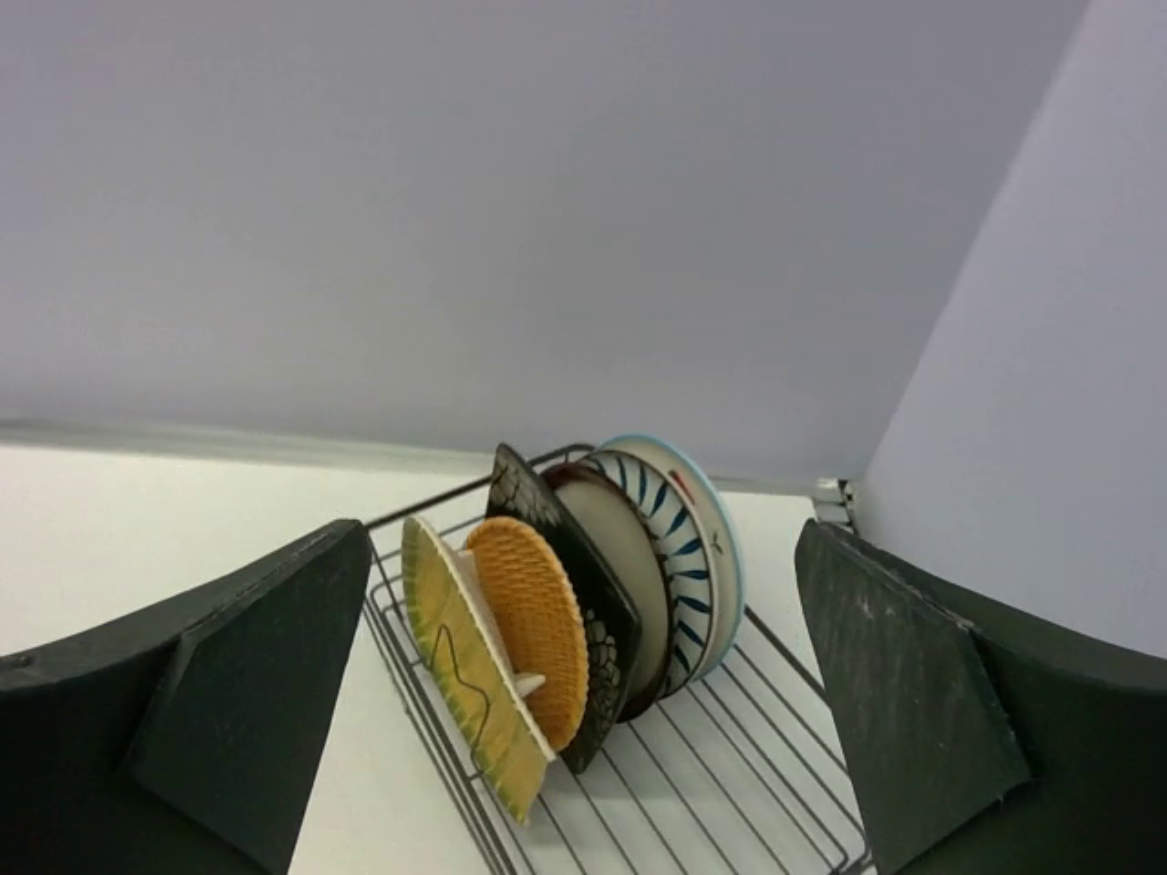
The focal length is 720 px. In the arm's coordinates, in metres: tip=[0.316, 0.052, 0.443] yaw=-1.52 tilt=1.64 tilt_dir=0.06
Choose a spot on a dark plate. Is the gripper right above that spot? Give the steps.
Dark plate: at (520, 496)
Spot straight below the gripper: below the image
Error right in the image ≈ -0.019 m
Error up in the image ≈ 0.251 m
Image right, in the arm's axes = (cos(yaw), sin(yaw)) = (cos(-1.52), sin(-1.52)) = (0.051, -0.999)
Image up, in the arm's axes = (-sin(yaw), cos(yaw)) = (0.999, 0.051)
Move = error right × image right + error up × image up = -0.019 × (0.051, -0.999) + 0.251 × (0.999, 0.051) = (0.250, 0.032) m
New position = tip + move = (0.316, 0.052) + (0.250, 0.032) = (0.566, 0.084) m
Distance to move = √(0.250² + 0.032²) = 0.252 m
Lined up (within 0.02 m)? 0.252 ≥ 0.02, so no
